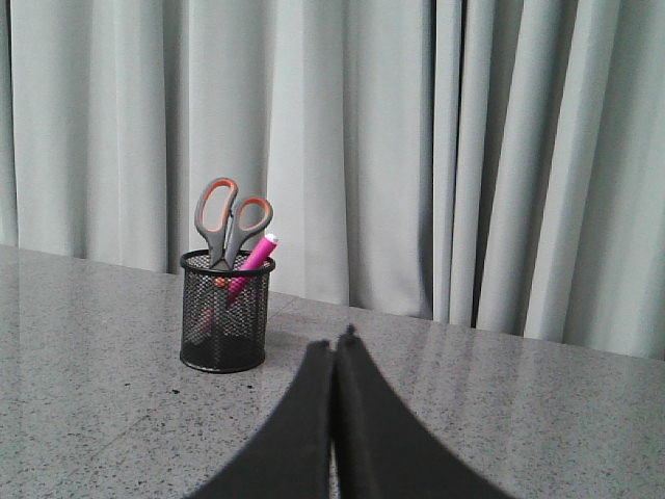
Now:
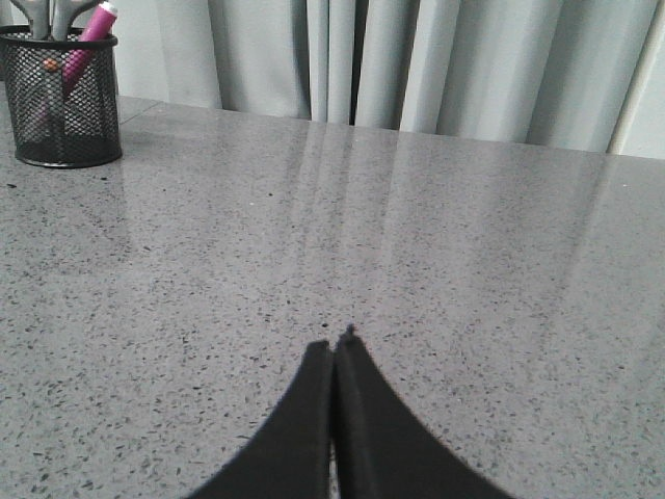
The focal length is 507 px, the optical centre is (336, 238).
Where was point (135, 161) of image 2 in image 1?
[276, 367]
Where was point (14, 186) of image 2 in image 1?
[177, 392]
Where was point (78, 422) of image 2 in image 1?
out of view
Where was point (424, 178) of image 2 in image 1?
[555, 402]
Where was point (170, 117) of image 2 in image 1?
[305, 316]
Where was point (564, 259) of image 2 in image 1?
out of view
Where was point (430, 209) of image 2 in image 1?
[566, 446]
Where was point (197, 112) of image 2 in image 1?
[329, 309]
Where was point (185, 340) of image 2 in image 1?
out of view
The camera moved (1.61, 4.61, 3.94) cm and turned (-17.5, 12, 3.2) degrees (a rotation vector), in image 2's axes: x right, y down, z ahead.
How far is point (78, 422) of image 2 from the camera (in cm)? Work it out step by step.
In image 1: out of view, so can't triangulate
Estimated depth ≈ 19.3 cm
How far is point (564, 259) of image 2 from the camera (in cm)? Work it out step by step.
In image 1: out of view, so can't triangulate
Estimated depth ≈ 35.9 cm
